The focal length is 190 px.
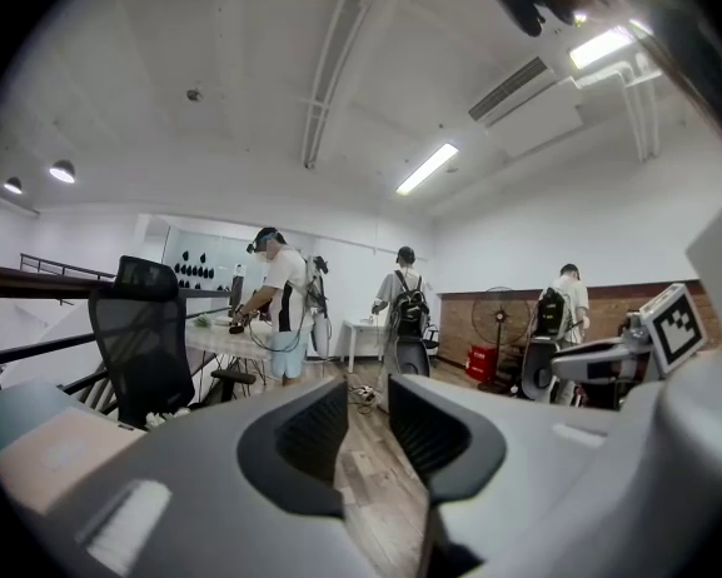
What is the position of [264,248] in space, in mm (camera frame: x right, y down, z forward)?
(-739, -307, 1347)

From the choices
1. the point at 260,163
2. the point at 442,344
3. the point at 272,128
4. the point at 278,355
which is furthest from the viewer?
the point at 442,344

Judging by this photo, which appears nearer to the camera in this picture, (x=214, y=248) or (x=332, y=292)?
(x=332, y=292)

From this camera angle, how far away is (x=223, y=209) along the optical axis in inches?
98.35

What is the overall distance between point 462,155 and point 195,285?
6.068 metres

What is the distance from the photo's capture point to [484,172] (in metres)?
2.266

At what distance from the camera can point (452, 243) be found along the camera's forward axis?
3.443m

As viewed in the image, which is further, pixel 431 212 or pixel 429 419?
pixel 431 212

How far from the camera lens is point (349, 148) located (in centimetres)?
253.2

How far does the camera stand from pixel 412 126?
1931 mm

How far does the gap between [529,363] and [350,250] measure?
117.04 inches

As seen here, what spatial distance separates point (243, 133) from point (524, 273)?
15.663 ft

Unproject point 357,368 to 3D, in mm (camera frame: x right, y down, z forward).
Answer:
(-67, 1270, 2888)

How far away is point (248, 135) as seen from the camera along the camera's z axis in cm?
233.0

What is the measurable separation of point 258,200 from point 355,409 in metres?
3.268

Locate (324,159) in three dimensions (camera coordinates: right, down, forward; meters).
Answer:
(-0.628, -2.160, 2.756)

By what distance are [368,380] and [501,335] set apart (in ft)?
6.658

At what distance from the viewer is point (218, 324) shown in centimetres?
138.8

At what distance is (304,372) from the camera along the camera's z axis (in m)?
2.517

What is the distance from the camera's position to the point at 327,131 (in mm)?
2138

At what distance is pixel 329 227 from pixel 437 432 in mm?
3318

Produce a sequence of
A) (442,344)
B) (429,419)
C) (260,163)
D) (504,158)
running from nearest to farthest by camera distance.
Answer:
1. (429,419)
2. (504,158)
3. (260,163)
4. (442,344)
